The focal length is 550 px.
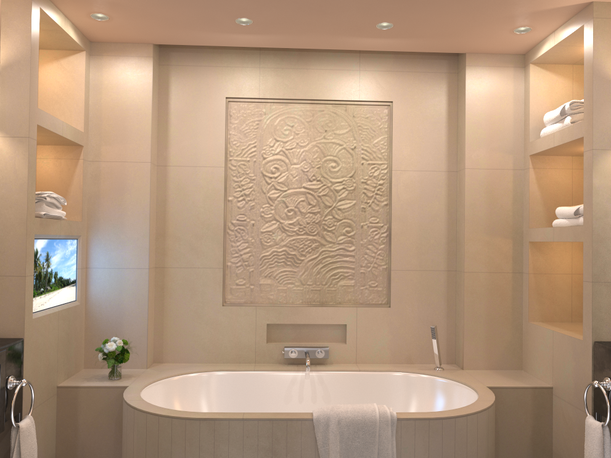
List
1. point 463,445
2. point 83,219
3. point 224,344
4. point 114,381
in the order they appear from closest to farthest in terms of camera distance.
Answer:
point 463,445 < point 114,381 < point 83,219 < point 224,344

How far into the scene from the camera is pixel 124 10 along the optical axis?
2844mm

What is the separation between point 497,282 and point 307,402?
4.50 ft

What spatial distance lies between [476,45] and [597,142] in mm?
1003

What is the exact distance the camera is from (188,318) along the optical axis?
3.44m

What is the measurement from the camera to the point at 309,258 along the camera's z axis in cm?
350

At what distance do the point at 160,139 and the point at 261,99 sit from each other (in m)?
0.68

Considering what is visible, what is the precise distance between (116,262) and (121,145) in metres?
0.70

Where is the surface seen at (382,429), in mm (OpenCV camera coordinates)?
(335, 875, 2375)

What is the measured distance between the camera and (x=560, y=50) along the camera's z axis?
10.2 ft

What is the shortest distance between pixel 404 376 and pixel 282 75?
79.8 inches

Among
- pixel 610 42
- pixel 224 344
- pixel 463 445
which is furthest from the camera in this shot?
pixel 224 344

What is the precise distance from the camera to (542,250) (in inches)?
130

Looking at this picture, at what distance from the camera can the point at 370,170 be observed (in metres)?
3.53

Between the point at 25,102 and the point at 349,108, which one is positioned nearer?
the point at 25,102

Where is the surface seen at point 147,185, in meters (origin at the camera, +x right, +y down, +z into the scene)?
(-0.95, -0.26, 3.30)

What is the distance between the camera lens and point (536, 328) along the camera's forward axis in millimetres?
3184

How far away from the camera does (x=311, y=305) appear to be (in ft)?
11.4

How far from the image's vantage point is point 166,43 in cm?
331

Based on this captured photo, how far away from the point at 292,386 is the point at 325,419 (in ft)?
3.00

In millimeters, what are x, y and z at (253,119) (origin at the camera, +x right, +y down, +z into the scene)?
(-332, -699, 3508)

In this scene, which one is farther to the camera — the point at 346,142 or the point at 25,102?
the point at 346,142

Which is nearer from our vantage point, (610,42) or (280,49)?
(610,42)
